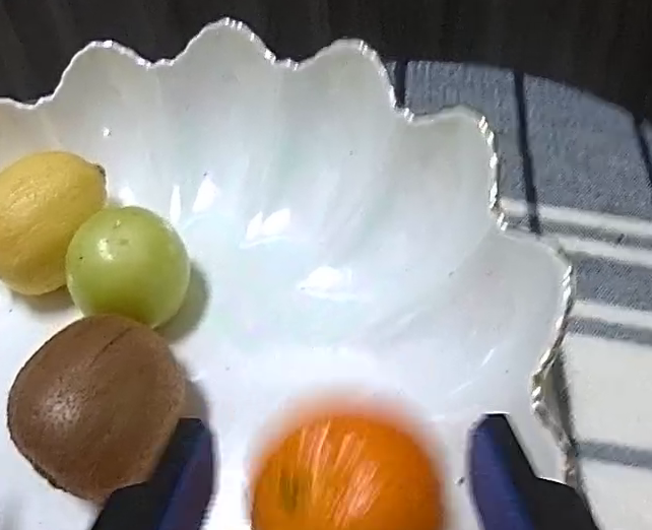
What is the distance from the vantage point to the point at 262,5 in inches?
27.36

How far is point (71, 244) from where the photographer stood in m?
0.22

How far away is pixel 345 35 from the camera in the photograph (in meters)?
0.73

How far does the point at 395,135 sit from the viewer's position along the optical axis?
22.8cm

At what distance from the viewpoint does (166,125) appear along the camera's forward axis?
0.27 metres

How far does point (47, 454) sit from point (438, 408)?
125 mm

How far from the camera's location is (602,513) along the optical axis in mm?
187

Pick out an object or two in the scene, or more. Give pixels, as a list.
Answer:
- larger orange [347,506]

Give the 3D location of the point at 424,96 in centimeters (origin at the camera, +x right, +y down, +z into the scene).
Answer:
(5.2, -8.9, 32.1)

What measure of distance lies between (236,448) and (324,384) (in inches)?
1.54

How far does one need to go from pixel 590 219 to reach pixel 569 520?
0.21 metres

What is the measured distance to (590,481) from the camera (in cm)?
19.5

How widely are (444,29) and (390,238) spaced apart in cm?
57.1

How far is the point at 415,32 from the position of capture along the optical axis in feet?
2.37

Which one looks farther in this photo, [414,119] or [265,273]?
[265,273]

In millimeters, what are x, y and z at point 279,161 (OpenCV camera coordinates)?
(-20, -44, 262)

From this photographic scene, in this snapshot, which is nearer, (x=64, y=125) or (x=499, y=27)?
(x=64, y=125)

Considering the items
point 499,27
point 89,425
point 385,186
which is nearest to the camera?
point 89,425
